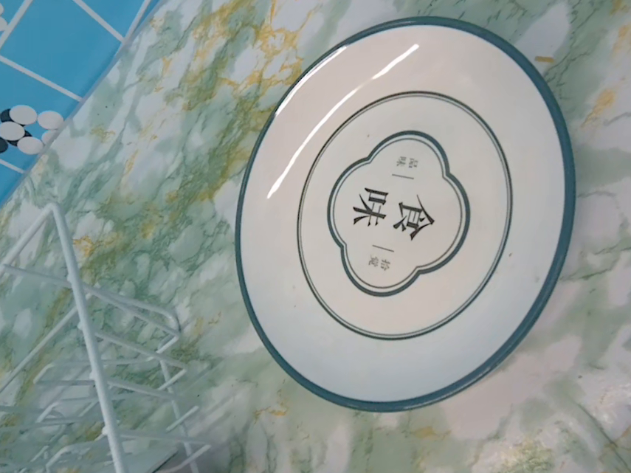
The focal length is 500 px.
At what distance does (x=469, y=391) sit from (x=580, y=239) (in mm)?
86

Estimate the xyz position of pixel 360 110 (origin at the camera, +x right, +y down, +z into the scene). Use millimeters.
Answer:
(29, -70, 295)

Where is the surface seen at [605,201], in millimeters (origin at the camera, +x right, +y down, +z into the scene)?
(134, -15, 222)

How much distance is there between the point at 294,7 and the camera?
362 millimetres

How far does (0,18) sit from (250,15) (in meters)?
0.252

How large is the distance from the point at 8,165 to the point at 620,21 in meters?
0.615

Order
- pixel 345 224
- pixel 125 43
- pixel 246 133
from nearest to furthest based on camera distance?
pixel 345 224 → pixel 246 133 → pixel 125 43

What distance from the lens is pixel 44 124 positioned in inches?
22.29

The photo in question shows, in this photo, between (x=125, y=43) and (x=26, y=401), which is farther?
(x=125, y=43)

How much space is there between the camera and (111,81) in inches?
19.30

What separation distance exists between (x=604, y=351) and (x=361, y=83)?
0.600ft

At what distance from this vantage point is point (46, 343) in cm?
47.0

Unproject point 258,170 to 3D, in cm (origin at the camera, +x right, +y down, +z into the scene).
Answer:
(-3.3, -3.9, 31.5)

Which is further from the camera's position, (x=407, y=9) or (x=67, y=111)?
(x=67, y=111)

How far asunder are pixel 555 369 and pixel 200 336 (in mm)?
233

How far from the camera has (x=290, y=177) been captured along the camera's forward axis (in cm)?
31.0

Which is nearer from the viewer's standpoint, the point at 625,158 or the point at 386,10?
the point at 625,158

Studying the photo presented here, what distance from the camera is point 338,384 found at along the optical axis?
0.259 meters

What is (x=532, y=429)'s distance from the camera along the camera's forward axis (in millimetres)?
221

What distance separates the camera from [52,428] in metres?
0.441

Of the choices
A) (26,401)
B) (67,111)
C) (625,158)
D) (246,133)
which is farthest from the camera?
(67,111)

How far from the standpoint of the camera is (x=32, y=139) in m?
0.576

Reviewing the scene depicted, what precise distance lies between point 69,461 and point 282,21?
1.215 feet
